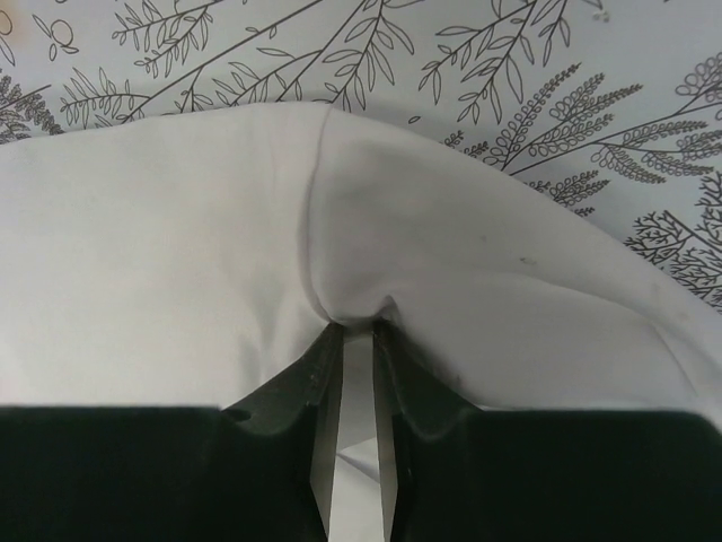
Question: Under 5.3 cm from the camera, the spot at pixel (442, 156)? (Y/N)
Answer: N.

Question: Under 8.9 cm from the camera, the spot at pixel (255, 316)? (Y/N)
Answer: N.

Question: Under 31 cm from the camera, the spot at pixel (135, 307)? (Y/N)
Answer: Y.

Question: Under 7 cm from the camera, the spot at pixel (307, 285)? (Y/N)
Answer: N.

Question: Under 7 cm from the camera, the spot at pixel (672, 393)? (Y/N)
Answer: N.

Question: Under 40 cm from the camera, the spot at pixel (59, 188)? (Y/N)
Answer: Y.

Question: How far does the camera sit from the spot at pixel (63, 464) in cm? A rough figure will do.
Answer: 3 cm.

